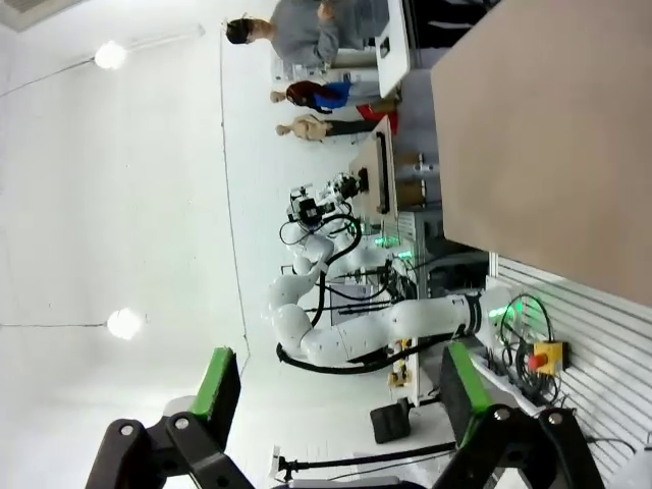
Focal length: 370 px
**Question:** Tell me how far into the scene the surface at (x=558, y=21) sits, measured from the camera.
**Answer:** About 1.5ft

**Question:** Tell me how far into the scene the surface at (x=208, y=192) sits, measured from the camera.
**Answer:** About 16.0ft

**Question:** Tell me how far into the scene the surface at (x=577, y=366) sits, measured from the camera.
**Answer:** About 2.3ft

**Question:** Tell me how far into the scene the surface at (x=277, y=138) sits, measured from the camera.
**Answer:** About 15.9ft

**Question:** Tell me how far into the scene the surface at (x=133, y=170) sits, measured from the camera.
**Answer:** About 15.4ft

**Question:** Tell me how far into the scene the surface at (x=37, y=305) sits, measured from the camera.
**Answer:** About 14.3ft

